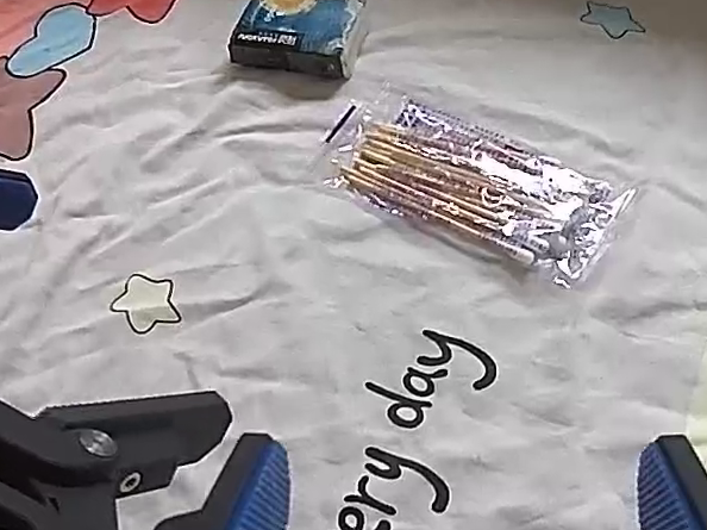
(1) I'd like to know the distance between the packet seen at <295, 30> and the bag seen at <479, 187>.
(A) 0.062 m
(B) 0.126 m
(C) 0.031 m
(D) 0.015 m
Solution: B
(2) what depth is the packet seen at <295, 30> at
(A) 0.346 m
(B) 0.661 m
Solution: A
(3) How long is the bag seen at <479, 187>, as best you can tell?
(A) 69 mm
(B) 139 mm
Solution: B
